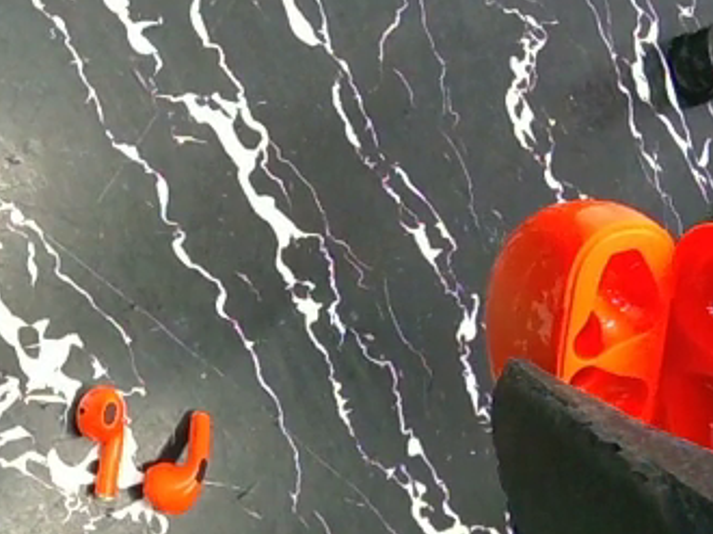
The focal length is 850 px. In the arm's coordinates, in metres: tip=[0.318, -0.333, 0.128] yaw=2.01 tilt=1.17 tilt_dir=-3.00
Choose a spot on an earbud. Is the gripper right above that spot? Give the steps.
Earbud: at (171, 485)
Where the gripper would land: (17, 402)
Offset right in the image ≈ 0.044 m
Offset up in the image ≈ -0.023 m
Image right, in the arm's axes = (cos(yaw), sin(yaw)) = (cos(2.01), sin(2.01)) = (-0.425, 0.905)
Image up, in the arm's axes = (-sin(yaw), cos(yaw)) = (-0.905, -0.425)
Move = offset right · image right + offset up · image up = 0.044 · (-0.425, 0.905) + (-0.023) · (-0.905, -0.425) = (0.002, 0.050) m
Target = tip + move = (0.318, -0.333) + (0.002, 0.050) = (0.320, -0.283) m
Length of the move = √(0.002² + 0.050²) = 0.050 m
Lined up (within 0.02 m)? 0.050 ≥ 0.02, so no
